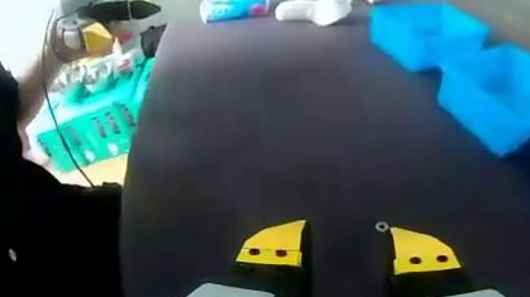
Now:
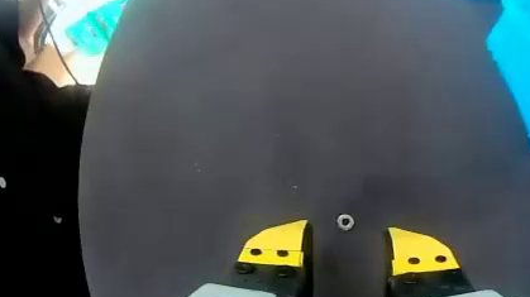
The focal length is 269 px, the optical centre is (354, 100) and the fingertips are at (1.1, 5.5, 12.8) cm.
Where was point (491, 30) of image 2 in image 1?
[439, 91]
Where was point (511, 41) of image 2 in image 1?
[456, 91]
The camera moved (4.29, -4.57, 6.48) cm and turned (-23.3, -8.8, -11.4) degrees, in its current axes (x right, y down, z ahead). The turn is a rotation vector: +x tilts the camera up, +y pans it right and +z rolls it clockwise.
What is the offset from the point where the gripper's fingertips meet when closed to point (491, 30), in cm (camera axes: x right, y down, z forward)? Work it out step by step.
Same point in image 1: (439, 91)
Lens distortion: too large to triangulate
Depth ≈ 19.4 cm
Right of the camera ≈ 11.2 cm
Down from the camera ≈ -5.7 cm
From the fingertips = (right, down, depth) - fingertips = (11.2, -5.7, 19.4) - (1.1, 5.5, 12.8) = (10.1, -11.2, 6.6) cm
Between the fingers? no
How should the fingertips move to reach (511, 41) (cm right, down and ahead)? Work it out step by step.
Same point in image 1: (456, 91)
Lens distortion: too large to triangulate
Depth ≈ 17.1 cm
Right of the camera ≈ 11.6 cm
Down from the camera ≈ -4.4 cm
From the fingertips = (right, down, depth) - fingertips = (11.6, -4.4, 17.1) - (1.1, 5.5, 12.8) = (10.5, -9.9, 4.3) cm
Between the fingers? no
